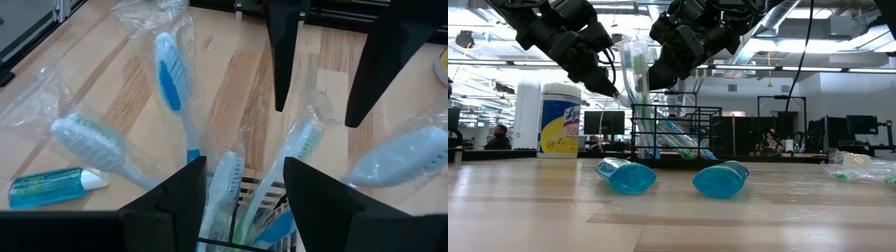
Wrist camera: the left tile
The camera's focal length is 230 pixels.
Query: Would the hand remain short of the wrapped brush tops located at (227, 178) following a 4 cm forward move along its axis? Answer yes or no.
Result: No
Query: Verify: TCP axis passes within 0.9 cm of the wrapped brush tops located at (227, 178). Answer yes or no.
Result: No
